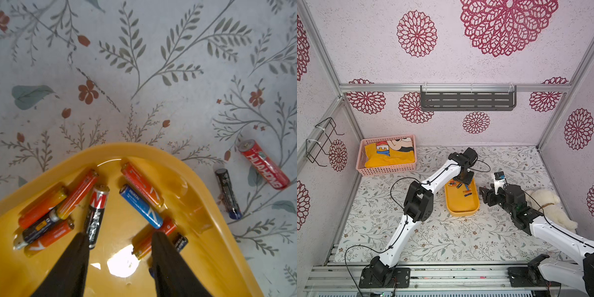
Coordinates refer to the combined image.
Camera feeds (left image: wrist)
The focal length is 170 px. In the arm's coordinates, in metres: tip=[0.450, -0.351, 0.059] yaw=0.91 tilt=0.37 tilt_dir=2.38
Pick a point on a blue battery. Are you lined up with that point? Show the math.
Blue battery: pixel (140, 206)
Spot straight below the gripper: (123, 203)
Error right in the image ≈ 0.014 m
Error up in the image ≈ 0.000 m
Image right, in the arm's axes = (cos(yaw), sin(yaw)) = (cos(0.91), sin(0.91)) = (0.614, 0.790)
Image up, in the arm's axes = (-sin(yaw), cos(yaw)) = (-0.790, 0.614)
Move = error right · image right + error up · image up = 0.014 · (0.614, 0.790) + 0.000 · (-0.790, 0.614) = (0.009, 0.011) m
New position = tip + move = (0.450, -0.351) + (0.009, 0.011) = (0.459, -0.340) m
Distance to move = √(0.009² + 0.011²) = 0.014 m
Lined up (within 0.02 m)? 0.014 < 0.02, so yes
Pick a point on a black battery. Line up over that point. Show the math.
Black battery: pixel (228, 194)
Spot straight below the gripper: (123, 203)
Error right in the image ≈ 0.093 m
Error up in the image ≈ 0.006 m
Image right, in the arm's axes = (cos(yaw), sin(yaw)) = (cos(0.91), sin(0.91)) = (0.614, 0.790)
Image up, in the arm's axes = (-sin(yaw), cos(yaw)) = (-0.790, 0.614)
Move = error right · image right + error up · image up = 0.093 · (0.614, 0.790) + 0.006 · (-0.790, 0.614) = (0.052, 0.077) m
New position = tip + move = (0.450, -0.351) + (0.052, 0.077) = (0.502, -0.274) m
Distance to move = √(0.052² + 0.077²) = 0.093 m
Lined up already (within 0.02 m)? 0.093 ≥ 0.02, so no
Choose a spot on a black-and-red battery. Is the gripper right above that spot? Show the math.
Black-and-red battery: pixel (96, 213)
Spot straight below the gripper: (123, 203)
Error right in the image ≈ -0.021 m
Error up in the image ≈ -0.004 m
Image right, in the arm's axes = (cos(yaw), sin(yaw)) = (cos(0.91), sin(0.91)) = (0.614, 0.790)
Image up, in the arm's axes = (-sin(yaw), cos(yaw)) = (-0.790, 0.614)
Move = error right · image right + error up · image up = -0.021 · (0.614, 0.790) + (-0.004) · (-0.790, 0.614) = (-0.010, -0.019) m
New position = tip + move = (0.450, -0.351) + (-0.010, -0.019) = (0.440, -0.370) m
Distance to move = √((-0.010)² + (-0.019)²) = 0.021 m
Lined up (within 0.02 m)? 0.021 ≥ 0.02, so no
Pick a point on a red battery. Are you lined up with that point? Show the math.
Red battery: pixel (264, 164)
Spot straight below the gripper: (123, 203)
Error right in the image ≈ 0.122 m
Error up in the image ≈ 0.030 m
Image right, in the arm's axes = (cos(yaw), sin(yaw)) = (cos(0.91), sin(0.91)) = (0.614, 0.790)
Image up, in the arm's axes = (-sin(yaw), cos(yaw)) = (-0.790, 0.614)
Move = error right · image right + error up · image up = 0.122 · (0.614, 0.790) + 0.030 · (-0.790, 0.614) = (0.051, 0.115) m
New position = tip + move = (0.450, -0.351) + (0.051, 0.115) = (0.501, -0.236) m
Distance to move = √(0.051² + 0.115²) = 0.126 m
Lined up (within 0.02 m)? 0.126 ≥ 0.02, so no
